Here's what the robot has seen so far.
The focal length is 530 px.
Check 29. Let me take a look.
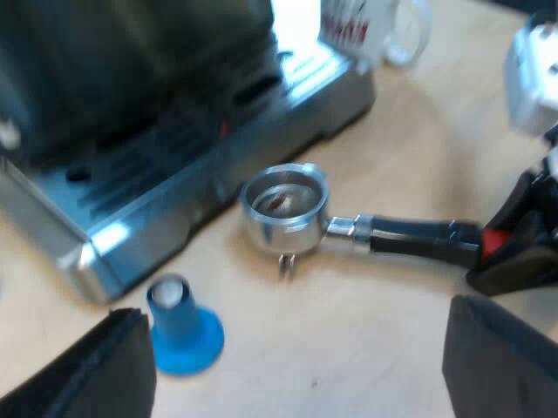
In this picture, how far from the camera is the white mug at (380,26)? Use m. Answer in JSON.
{"answer_m": 0.531}
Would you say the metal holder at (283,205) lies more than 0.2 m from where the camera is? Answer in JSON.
{"answer": true}
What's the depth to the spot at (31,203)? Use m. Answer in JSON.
{"answer_m": 0.372}
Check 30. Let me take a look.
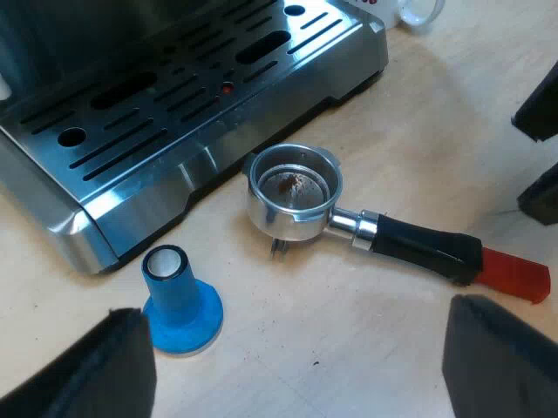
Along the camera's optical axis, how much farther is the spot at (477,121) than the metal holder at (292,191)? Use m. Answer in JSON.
{"answer_m": 0.109}
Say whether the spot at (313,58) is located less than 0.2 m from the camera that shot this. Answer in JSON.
{"answer": false}
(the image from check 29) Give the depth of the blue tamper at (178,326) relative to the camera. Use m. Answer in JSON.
{"answer_m": 0.312}
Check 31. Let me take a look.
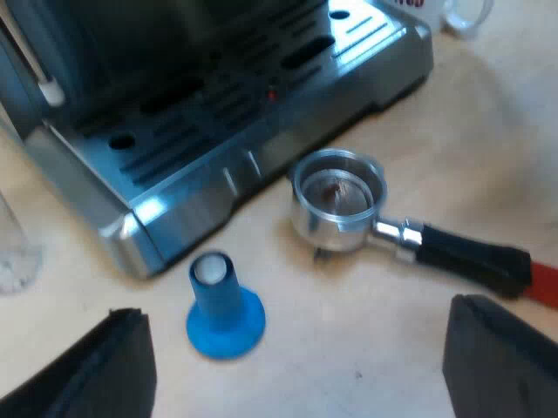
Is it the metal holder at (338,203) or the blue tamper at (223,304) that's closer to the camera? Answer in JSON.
{"answer": "blue tamper"}
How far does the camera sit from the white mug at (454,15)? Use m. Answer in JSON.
{"answer_m": 0.522}
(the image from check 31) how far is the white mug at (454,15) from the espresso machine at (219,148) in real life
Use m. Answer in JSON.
{"answer_m": 0.302}
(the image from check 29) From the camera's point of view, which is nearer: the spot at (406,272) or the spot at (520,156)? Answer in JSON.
{"answer": "spot at (406,272)"}
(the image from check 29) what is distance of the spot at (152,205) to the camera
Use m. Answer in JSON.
{"answer_m": 0.369}
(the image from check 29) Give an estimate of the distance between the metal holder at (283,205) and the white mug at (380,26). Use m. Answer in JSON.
{"answer_m": 0.258}
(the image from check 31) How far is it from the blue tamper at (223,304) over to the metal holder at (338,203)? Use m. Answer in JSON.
{"answer_m": 0.104}
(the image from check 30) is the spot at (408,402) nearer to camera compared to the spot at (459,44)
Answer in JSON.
{"answer": true}
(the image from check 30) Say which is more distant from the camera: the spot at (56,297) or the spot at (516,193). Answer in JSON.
{"answer": "spot at (516,193)"}
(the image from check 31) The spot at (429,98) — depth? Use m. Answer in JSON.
{"answer_m": 0.477}
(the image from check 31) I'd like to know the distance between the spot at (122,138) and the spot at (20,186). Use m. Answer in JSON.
{"answer_m": 0.113}
